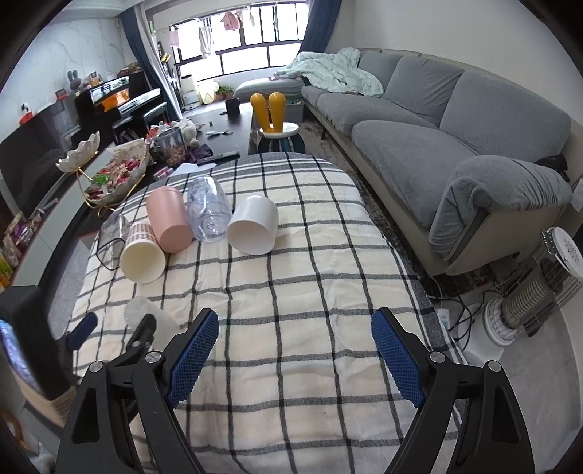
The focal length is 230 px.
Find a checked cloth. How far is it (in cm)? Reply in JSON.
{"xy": [294, 391], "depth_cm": 19.9}
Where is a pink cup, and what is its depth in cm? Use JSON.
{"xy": [167, 208], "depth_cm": 31.3}
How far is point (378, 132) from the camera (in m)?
0.82
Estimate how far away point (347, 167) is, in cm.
138.6
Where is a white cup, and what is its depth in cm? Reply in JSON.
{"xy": [251, 231], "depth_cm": 28.5}
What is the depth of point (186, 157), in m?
0.74
